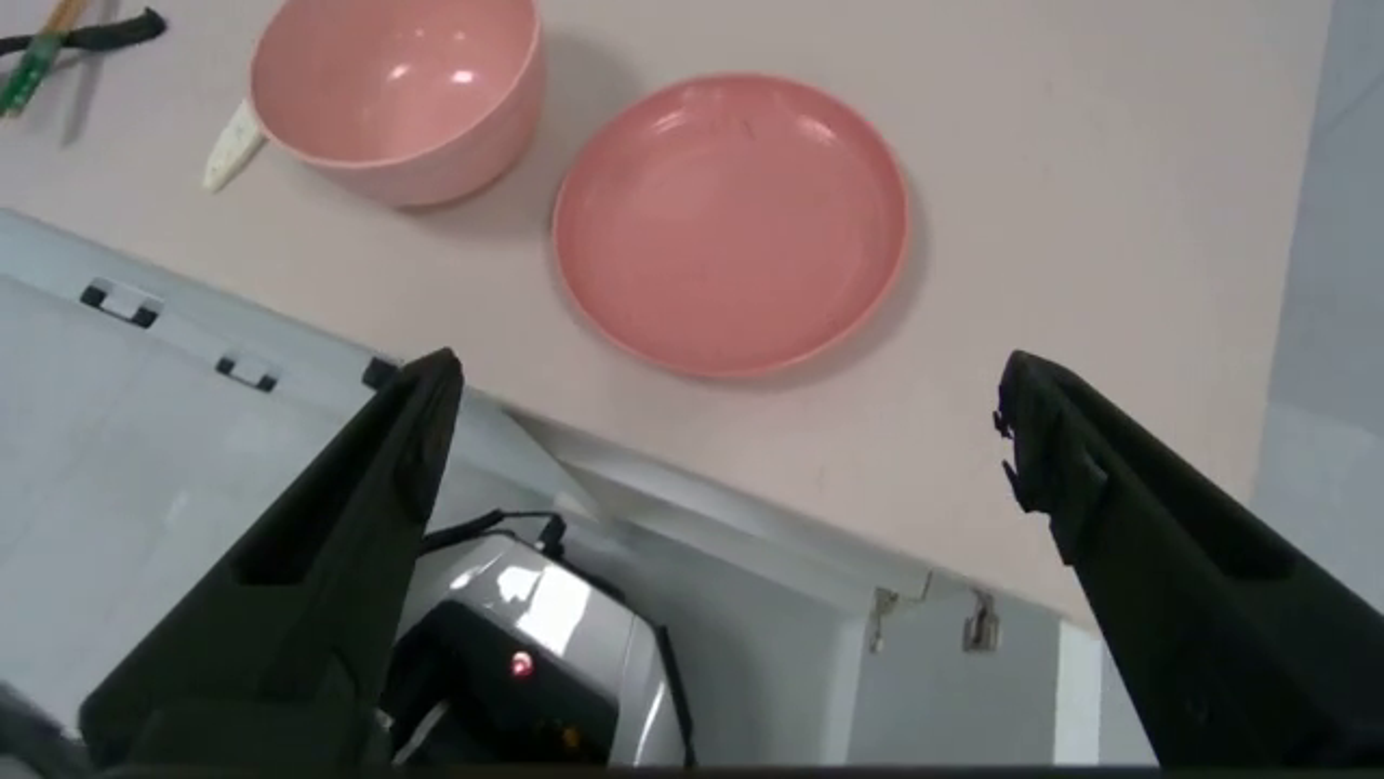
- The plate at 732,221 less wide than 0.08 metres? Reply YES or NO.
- NO
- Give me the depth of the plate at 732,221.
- About 0.361 metres
